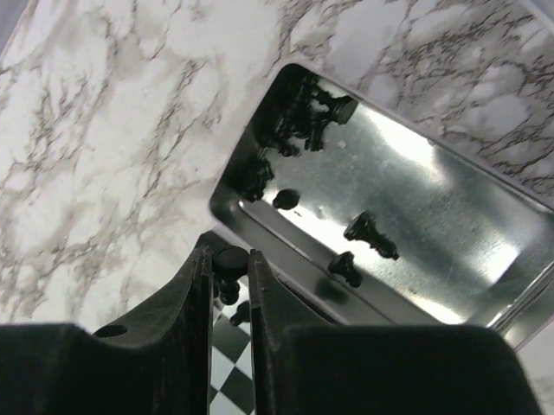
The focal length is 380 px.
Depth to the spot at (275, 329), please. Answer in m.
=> 0.071 metres
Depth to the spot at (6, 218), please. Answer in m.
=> 0.415 metres
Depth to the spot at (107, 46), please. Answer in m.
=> 0.329 metres
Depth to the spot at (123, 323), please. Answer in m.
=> 0.075 metres
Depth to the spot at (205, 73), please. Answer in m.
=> 0.296 metres
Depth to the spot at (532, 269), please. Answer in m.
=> 0.230 metres
